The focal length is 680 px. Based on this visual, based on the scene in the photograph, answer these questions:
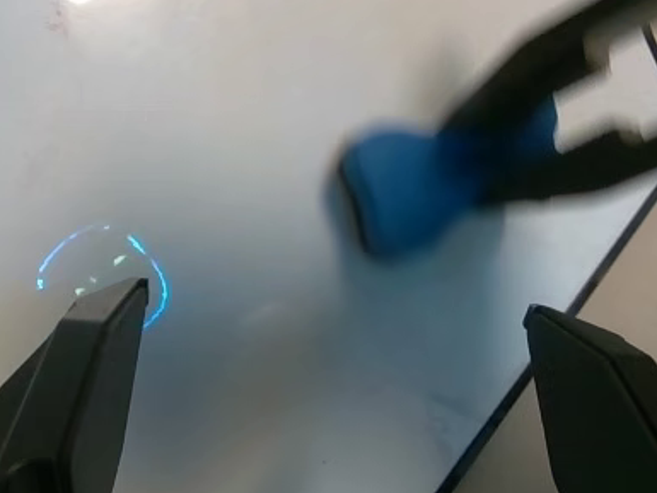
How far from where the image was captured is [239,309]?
181mm

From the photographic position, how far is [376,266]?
20.6cm

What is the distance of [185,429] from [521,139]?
0.13m

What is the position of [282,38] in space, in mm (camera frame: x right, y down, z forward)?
(-13, -59, 194)

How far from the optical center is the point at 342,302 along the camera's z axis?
0.652 feet

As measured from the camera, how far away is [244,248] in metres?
0.18

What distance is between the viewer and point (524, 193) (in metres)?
0.20

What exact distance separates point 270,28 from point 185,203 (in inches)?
2.24

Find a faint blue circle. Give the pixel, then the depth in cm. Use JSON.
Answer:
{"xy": [98, 268], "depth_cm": 16.0}

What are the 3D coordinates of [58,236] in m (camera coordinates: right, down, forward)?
(-0.064, -0.002, 0.156)

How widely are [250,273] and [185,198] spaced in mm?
27

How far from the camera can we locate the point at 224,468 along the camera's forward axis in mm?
175

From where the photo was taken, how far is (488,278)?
23.1 cm

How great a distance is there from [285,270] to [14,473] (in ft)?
0.40

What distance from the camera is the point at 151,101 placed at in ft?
0.56
